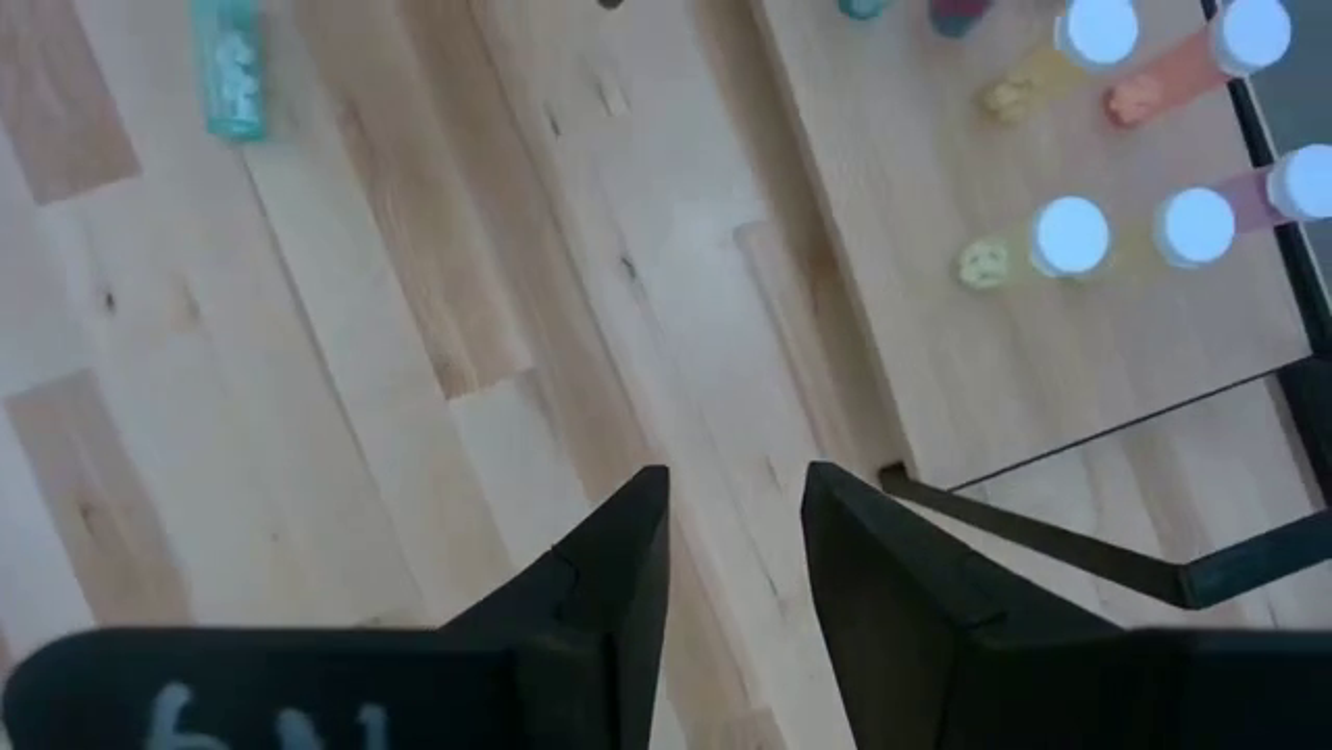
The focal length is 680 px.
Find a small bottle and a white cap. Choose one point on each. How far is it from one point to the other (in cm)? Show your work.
Small bottle: at (1237, 44), depth ≈ 23.9 cm
White cap: at (1070, 228), depth ≈ 23.0 cm
Difference across the image ≈ 9.4 cm
Depth difference = 23.9 − 23.0 = 0.9 cm
Distance = √(difference across the image² + depth difference²) = √(9.4² + 0.9²) = 9.4 cm
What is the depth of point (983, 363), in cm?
29.1
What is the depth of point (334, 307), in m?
0.309
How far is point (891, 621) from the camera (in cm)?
7.1
